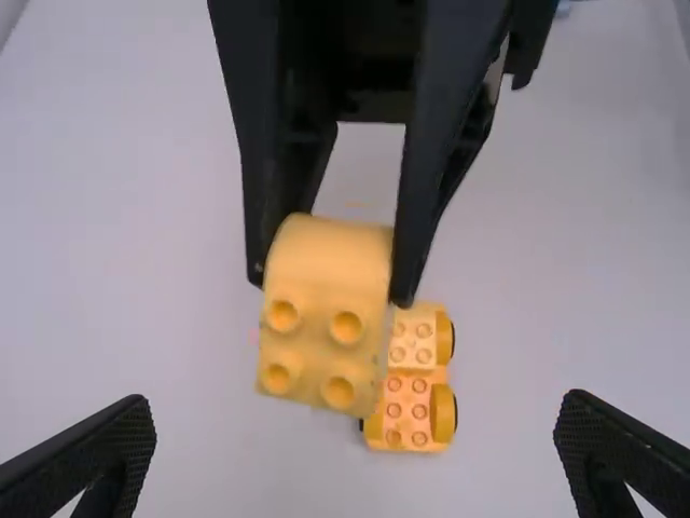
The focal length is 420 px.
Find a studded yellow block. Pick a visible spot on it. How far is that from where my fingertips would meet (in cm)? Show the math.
Where the fingertips would meet: pixel (356, 415), depth ≈ 9.5 cm
Studded yellow block: pixel (325, 323), depth ≈ 10.2 cm
Forward = object depth - fingertip depth = 10.2 - 9.5 = 0.7 cm
Right of the fingertips ≈ -0.8 cm
Down from the fingertips ≈ -2.0 cm
Straight-line distance = √(forward² + right² + down²) = √(0.7² + (-0.8)² + (-2.0)²) = 2.3 cm
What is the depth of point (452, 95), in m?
0.092
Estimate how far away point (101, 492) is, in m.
0.081
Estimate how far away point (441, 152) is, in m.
0.094
